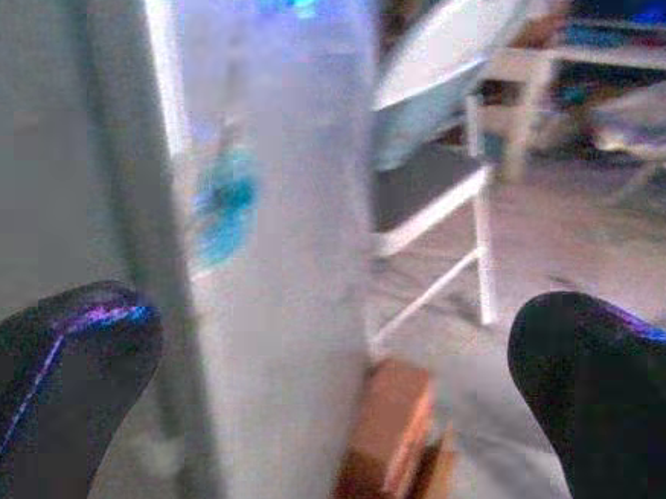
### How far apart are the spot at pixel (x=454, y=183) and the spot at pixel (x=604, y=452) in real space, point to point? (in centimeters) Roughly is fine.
Close to 105 centimeters.

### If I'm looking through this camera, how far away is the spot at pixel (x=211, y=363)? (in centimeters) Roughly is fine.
I'd say 38 centimeters.

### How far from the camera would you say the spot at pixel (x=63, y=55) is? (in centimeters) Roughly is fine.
Roughly 28 centimeters.

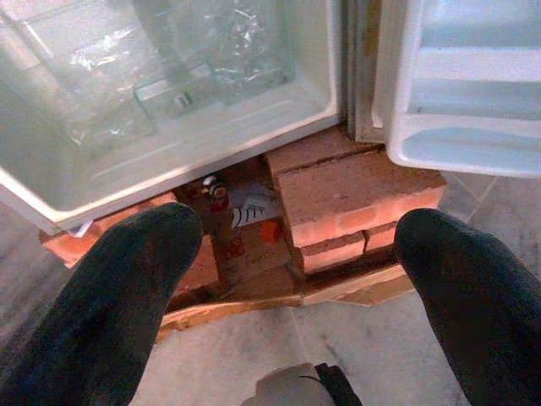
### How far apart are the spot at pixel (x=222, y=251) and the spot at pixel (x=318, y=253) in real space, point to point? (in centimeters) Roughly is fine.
Close to 22 centimeters.

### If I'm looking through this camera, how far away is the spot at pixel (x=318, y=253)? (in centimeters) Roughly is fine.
I'd say 47 centimeters.

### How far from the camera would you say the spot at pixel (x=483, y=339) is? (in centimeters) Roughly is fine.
Roughly 7 centimeters.

